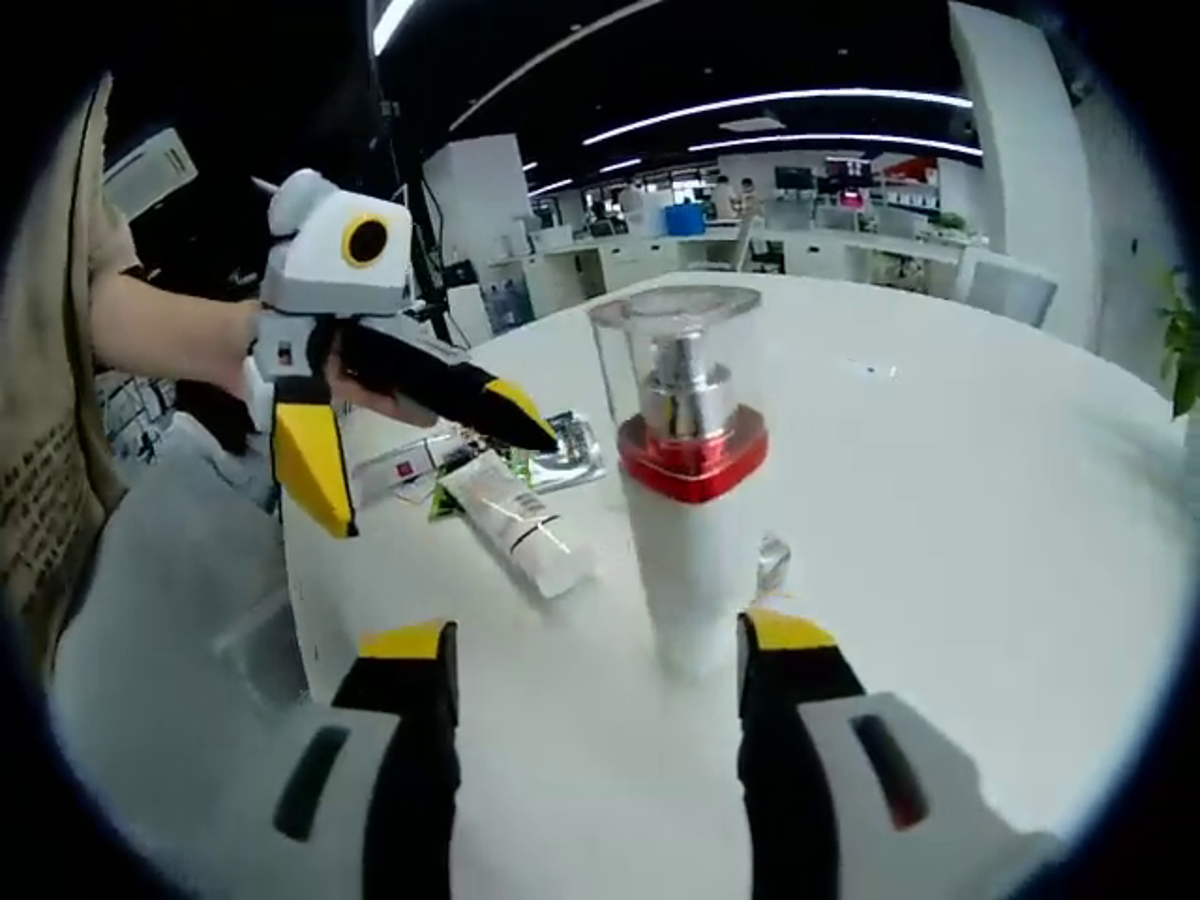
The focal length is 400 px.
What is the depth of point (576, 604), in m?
0.219
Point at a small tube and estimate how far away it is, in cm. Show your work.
Position in the image: (510, 514)
Endpoints: (496, 544), (542, 500)
Span in the image = √((542 - 496)² + (544 - 500)²) = 64 px
Actual span ≈ 4.2 cm
Distance from the camera = focal length · actual span / span in the image = 400 · 4.2 / 64 = 26.2 cm
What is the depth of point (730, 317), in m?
0.081
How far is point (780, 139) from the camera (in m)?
4.027
